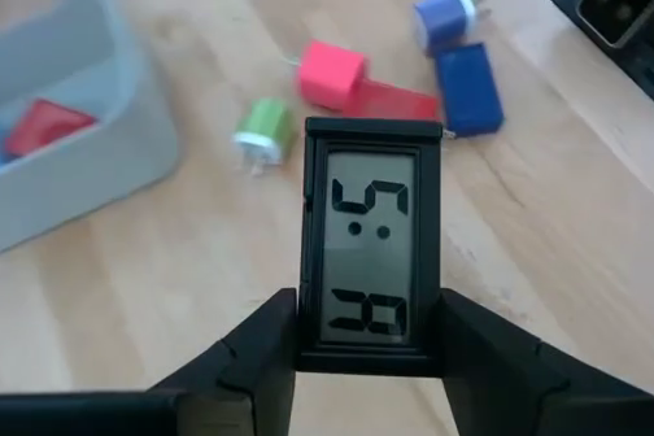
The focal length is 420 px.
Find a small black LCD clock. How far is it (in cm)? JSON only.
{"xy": [369, 291], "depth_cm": 9.9}
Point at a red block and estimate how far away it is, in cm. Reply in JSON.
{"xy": [331, 69], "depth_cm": 27.2}
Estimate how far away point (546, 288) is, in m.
0.251
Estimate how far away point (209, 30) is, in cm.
33.7
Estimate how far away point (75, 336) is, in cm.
28.1
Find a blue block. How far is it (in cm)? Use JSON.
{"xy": [472, 109], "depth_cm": 26.8}
